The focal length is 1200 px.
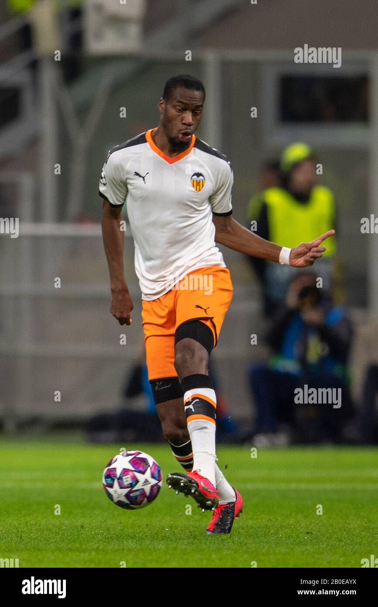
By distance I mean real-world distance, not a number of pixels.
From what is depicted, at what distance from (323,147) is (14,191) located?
435 centimetres

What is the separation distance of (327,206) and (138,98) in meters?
4.20

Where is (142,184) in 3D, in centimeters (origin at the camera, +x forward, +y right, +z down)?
(660, -25, -66)

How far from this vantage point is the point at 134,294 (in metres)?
14.1

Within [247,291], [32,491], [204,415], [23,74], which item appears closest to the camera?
[204,415]

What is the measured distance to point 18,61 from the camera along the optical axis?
672 inches

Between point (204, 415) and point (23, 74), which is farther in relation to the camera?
point (23, 74)

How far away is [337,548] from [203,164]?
7.23 feet

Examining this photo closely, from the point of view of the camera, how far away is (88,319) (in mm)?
14375

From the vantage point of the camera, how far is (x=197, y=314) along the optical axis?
6.43 meters

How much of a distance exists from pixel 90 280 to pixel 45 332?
82 centimetres

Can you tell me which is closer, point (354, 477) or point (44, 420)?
point (354, 477)

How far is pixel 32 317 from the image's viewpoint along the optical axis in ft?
47.2

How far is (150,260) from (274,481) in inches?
139

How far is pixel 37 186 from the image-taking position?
1577cm

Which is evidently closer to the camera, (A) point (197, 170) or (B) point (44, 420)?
(A) point (197, 170)

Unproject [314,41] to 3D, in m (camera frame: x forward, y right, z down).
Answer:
(17.84, 1.86, -3.89)

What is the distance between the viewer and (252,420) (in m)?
13.8

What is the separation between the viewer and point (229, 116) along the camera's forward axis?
16125 mm

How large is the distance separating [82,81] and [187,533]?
1082 centimetres

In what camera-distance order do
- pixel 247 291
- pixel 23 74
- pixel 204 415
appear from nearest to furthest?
pixel 204 415 → pixel 247 291 → pixel 23 74

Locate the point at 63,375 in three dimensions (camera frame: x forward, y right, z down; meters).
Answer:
(14.34, -1.50, 0.86)

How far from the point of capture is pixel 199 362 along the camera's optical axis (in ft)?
20.5
